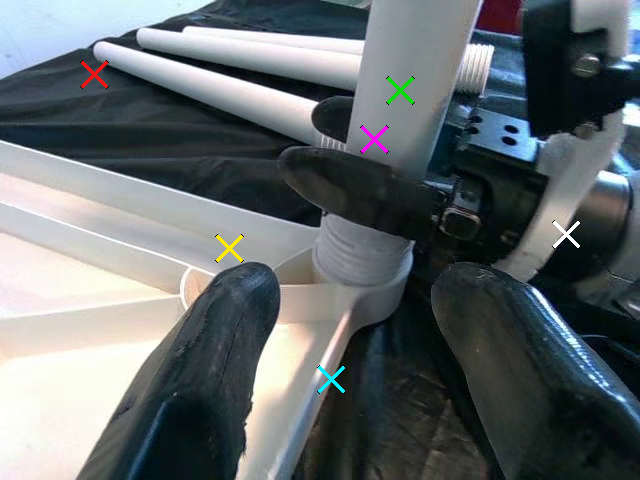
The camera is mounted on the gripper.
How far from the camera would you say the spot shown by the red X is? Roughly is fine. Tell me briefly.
Looks like 51 cm.
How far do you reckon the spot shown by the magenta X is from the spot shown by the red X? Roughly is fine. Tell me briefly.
Just about 50 cm.
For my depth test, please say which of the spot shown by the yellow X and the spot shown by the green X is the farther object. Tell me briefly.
My answer is the spot shown by the yellow X.
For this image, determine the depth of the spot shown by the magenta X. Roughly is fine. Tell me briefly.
Looks like 16 cm.
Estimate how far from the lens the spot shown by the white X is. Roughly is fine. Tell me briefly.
Maybe 15 cm.
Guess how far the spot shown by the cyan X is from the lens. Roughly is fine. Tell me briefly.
It's 19 cm away.
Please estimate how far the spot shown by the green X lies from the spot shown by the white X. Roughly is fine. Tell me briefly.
That's roughly 8 cm.
